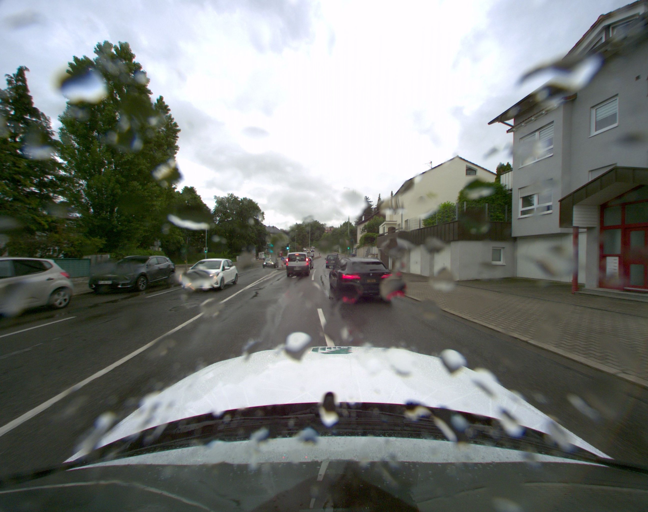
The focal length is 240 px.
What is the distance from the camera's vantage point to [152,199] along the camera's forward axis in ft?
56.4

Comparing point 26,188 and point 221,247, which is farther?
point 221,247

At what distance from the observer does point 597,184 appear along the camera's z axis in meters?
7.81

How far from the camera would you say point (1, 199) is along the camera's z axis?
32.2 feet

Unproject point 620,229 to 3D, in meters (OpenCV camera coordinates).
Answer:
(9.68, -0.81, 8.05)

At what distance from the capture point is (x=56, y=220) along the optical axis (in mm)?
12070

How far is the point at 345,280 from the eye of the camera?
7.49 m

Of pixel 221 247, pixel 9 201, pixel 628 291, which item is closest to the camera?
pixel 628 291

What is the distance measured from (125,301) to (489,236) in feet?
57.3

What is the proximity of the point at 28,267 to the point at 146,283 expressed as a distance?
516 cm

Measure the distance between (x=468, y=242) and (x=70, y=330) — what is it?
1611 centimetres

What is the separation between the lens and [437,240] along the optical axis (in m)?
15.7

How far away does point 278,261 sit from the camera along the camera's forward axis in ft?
90.8

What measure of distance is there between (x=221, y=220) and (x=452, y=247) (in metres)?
55.4

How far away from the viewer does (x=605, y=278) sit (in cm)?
843

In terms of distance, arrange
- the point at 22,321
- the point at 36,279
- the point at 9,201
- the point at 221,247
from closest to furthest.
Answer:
1. the point at 22,321
2. the point at 36,279
3. the point at 9,201
4. the point at 221,247

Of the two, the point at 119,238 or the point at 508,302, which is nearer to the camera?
the point at 508,302

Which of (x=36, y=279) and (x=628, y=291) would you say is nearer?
(x=36, y=279)

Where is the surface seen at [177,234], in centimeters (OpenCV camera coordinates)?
(-1470, -193, 2362)

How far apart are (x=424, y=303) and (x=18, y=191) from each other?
18.0m

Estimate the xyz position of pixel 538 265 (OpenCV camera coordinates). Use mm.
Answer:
(11387, 603, 13120)

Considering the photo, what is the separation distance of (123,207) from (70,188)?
8.65ft

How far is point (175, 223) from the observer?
23.8 meters
